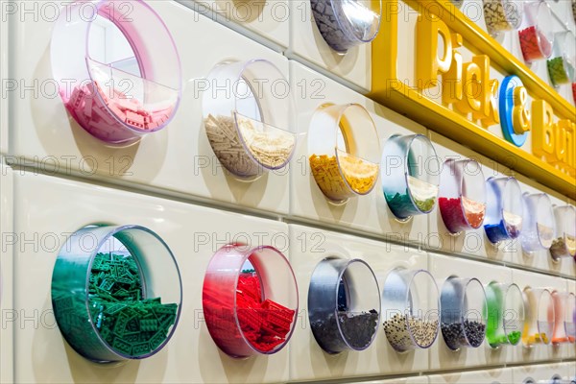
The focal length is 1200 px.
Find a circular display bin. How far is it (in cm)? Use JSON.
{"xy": [116, 293], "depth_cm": 272.0}
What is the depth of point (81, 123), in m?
2.735
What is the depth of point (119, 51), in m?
2.916
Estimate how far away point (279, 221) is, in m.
3.466
